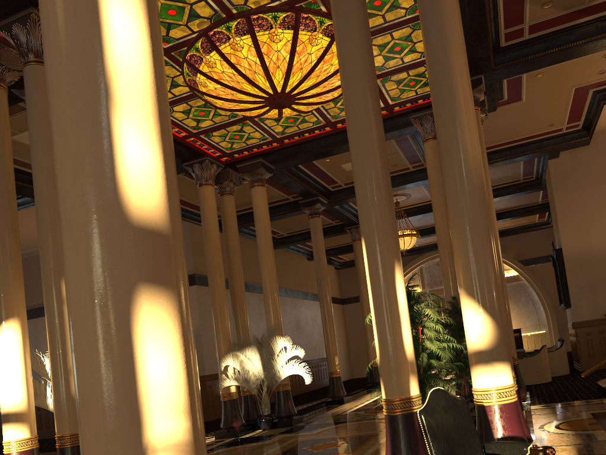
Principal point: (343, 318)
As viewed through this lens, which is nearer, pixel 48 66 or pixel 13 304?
pixel 48 66

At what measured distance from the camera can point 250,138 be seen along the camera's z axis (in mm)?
10953

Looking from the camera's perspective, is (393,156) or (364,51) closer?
(364,51)

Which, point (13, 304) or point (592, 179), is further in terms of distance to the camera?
point (592, 179)

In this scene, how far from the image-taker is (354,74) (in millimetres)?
4813

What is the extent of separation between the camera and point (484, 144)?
9219mm

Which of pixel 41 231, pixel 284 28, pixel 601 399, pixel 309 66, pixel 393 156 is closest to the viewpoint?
pixel 41 231

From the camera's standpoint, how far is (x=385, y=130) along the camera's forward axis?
11.0 metres

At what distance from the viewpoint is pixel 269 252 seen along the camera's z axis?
11.4m

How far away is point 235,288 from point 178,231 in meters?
10.2

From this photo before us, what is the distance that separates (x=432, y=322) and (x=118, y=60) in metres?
4.44

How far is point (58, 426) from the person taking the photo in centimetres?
588

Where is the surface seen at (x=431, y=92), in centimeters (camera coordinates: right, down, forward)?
(77, -206, 467)

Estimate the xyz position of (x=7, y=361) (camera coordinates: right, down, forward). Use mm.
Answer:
(-4029, 502, 6189)

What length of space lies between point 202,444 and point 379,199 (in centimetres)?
358

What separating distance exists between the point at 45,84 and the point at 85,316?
20.5 feet

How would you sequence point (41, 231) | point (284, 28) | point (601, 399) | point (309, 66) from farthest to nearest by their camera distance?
point (601, 399) → point (309, 66) → point (284, 28) → point (41, 231)

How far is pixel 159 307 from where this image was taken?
1470 mm

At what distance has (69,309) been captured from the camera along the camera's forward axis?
4.83 feet

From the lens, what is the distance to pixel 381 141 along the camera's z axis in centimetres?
481

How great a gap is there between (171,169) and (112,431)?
0.80 m

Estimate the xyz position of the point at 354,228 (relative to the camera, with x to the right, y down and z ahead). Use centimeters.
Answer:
(34, -324, 1850)

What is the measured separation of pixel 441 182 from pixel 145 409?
31.3 feet
